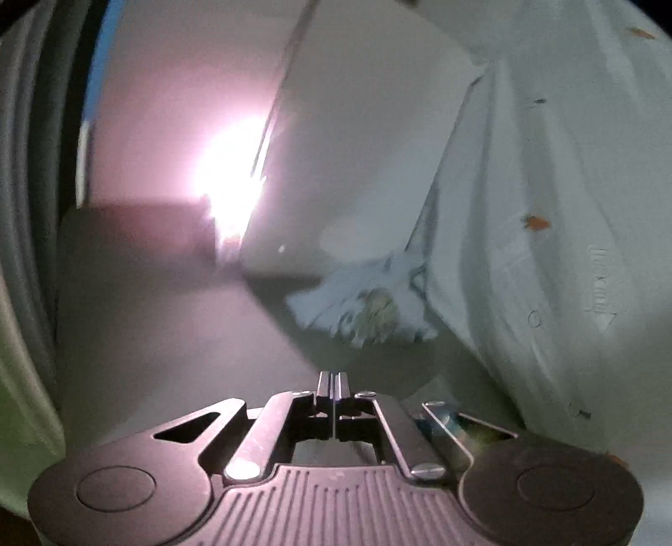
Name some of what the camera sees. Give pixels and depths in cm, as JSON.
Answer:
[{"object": "crumpled shirt", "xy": [365, 303], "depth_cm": 55.3}]

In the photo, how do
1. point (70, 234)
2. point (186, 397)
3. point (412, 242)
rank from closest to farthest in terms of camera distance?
point (186, 397)
point (70, 234)
point (412, 242)

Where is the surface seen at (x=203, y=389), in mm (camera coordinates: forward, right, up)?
(374, -170, -116)

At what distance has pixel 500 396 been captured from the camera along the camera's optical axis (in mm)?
600

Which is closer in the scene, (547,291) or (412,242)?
(547,291)

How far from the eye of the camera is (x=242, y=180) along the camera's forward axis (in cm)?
51.6

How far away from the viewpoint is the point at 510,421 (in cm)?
55.4

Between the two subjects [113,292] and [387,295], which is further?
[387,295]

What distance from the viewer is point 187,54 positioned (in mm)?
351

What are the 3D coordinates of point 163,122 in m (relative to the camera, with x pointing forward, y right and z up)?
(0.412, -0.289, 0.298)

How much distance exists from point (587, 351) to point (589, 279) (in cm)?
13.0

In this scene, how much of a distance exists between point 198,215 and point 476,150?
1.909 feet

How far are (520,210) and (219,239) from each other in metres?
0.577

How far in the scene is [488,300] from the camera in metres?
0.615

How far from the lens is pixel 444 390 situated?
55.1 centimetres

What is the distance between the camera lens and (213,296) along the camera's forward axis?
1.625ft

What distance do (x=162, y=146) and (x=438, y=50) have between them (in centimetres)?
53.9

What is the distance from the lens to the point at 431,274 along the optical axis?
2.442ft
